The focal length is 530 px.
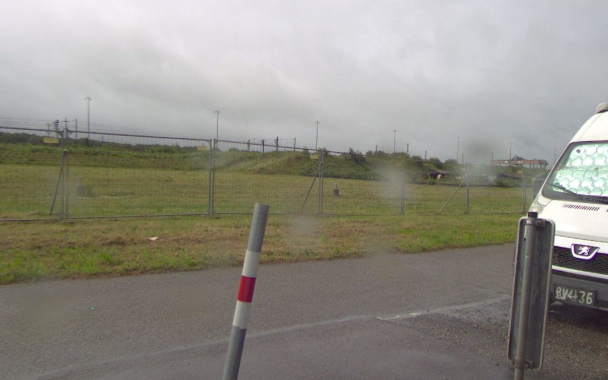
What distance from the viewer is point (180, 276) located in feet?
22.3

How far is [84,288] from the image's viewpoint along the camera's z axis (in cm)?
582

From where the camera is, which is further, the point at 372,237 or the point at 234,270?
the point at 372,237

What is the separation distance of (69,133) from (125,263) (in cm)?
539

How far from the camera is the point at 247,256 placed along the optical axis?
7.98 m

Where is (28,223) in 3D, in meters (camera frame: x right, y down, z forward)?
(-5.58, 0.66, 10.95)

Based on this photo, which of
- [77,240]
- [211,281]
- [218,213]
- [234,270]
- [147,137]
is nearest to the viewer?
[211,281]

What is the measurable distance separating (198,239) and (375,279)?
3498 mm

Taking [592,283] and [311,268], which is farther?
[311,268]

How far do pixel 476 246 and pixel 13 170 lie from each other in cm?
5567

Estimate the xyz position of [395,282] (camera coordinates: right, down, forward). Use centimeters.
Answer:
(123, 120, 713)

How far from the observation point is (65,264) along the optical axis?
6.96 meters

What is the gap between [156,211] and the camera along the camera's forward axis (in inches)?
556

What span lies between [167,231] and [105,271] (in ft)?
10.3

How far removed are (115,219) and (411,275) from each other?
7.39 metres

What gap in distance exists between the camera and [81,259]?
7.32 metres

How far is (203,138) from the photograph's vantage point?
44.2 ft

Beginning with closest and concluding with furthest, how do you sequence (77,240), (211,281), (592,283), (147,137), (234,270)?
(592,283)
(211,281)
(234,270)
(77,240)
(147,137)

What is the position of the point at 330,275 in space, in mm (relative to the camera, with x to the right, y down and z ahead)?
(364, 1131, 7344)

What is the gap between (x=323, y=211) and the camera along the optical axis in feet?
57.1

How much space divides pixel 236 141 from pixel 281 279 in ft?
25.1

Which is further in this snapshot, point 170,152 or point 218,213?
point 218,213

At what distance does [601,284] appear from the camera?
5.30 metres
